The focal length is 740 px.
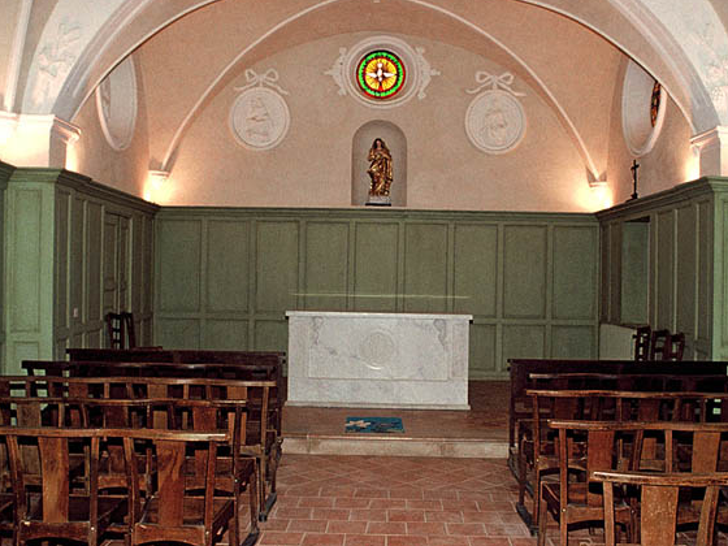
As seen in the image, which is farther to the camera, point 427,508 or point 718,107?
point 718,107

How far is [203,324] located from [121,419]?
304 inches

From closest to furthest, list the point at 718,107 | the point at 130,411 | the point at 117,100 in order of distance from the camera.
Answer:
the point at 130,411 < the point at 718,107 < the point at 117,100

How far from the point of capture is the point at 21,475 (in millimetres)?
3679

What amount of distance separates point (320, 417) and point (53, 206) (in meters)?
3.60

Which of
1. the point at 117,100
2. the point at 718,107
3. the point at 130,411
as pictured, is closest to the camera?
the point at 130,411

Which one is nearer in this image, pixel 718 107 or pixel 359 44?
pixel 718 107

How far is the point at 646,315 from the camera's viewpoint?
33.6 ft

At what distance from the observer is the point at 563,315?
477 inches

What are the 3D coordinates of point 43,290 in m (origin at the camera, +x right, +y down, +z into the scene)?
(-3.27, 0.18, 7.73)

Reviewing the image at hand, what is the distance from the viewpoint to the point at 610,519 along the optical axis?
289 cm

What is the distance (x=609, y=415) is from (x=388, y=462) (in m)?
2.23

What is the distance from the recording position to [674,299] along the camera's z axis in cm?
865

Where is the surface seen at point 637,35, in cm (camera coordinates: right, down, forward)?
(303, -263, 813)

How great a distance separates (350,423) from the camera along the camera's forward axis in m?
8.11

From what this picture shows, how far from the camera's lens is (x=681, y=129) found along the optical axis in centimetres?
917

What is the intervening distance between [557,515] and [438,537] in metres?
1.13

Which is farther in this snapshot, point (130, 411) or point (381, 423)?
point (381, 423)

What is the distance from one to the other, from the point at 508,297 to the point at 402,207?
234cm

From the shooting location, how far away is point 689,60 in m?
7.73

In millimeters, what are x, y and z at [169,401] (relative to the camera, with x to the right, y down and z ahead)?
(-1023, 675, 3963)

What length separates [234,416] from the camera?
3.98 meters

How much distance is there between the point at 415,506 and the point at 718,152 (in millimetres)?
4977
